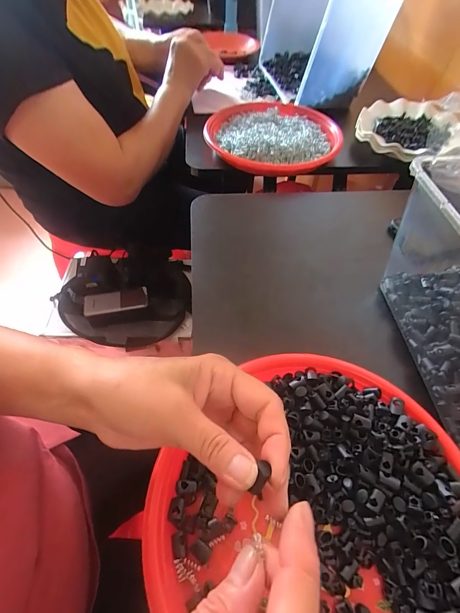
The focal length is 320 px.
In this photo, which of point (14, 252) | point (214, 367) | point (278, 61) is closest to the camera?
point (214, 367)

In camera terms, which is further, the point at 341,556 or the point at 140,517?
the point at 140,517

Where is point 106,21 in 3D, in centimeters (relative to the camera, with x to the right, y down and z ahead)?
(-22.7, -52.4, 58.9)

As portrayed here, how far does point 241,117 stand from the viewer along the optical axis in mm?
601

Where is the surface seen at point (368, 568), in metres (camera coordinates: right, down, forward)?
(0.097, 0.183, 0.224)

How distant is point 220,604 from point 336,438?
0.529 feet

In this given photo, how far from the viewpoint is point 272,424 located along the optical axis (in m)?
0.175

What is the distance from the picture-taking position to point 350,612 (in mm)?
207

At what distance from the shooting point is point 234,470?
6.31 inches

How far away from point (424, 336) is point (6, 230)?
2.028 metres

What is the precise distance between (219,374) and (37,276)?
1.953 m

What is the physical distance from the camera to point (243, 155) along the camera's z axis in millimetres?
535

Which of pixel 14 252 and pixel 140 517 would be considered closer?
pixel 140 517

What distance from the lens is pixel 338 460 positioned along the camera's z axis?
0.824ft

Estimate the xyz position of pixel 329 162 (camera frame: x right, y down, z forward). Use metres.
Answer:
(0.167, -0.243, 0.540)

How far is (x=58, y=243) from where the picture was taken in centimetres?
93.2

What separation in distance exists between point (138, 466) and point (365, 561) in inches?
14.30

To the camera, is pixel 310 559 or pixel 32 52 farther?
pixel 32 52

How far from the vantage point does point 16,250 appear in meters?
1.741

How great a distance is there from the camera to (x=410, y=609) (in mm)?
207

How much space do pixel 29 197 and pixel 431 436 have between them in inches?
32.24

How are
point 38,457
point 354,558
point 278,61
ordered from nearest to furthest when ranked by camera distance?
point 354,558 < point 38,457 < point 278,61

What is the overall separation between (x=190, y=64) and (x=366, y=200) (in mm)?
451
